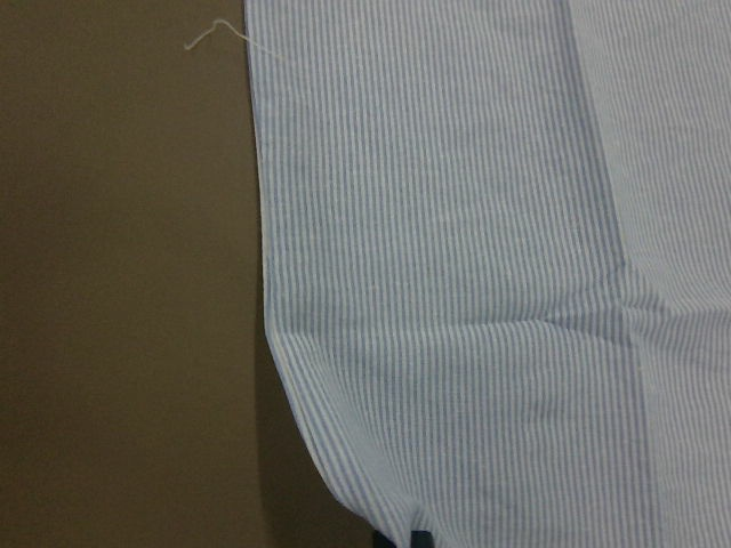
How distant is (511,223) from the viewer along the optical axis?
0.20 meters

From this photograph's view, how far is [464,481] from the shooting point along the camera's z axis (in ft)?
0.59

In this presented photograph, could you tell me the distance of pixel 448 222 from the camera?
196 millimetres

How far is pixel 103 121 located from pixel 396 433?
14.8 centimetres

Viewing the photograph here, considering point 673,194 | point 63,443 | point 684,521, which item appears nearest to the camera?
point 63,443

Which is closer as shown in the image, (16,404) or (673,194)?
(16,404)

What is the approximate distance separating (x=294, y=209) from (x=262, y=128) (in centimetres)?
3.3

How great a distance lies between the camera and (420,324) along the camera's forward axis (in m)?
0.19

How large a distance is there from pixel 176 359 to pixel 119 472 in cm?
3.8

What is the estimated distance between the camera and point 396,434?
0.18 m

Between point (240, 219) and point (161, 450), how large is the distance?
0.262 ft

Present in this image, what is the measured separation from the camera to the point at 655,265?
0.20 metres

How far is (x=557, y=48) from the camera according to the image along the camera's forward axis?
21.7 cm

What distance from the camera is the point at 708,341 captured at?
201 millimetres

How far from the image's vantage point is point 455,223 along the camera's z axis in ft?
0.64

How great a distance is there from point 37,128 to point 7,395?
9.0 cm

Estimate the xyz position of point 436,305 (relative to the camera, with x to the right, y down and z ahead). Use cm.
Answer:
(2.5, 1.0, 19.0)

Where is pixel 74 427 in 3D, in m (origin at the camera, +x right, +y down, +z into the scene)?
(-0.091, 0.047, 0.166)

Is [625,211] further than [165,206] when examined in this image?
Yes

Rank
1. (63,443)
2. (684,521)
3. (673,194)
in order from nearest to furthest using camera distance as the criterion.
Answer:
(63,443) → (684,521) → (673,194)

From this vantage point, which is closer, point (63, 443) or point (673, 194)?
point (63, 443)

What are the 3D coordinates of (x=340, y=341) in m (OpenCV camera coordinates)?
(-0.009, 0.022, 0.181)

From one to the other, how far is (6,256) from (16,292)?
0.01 metres
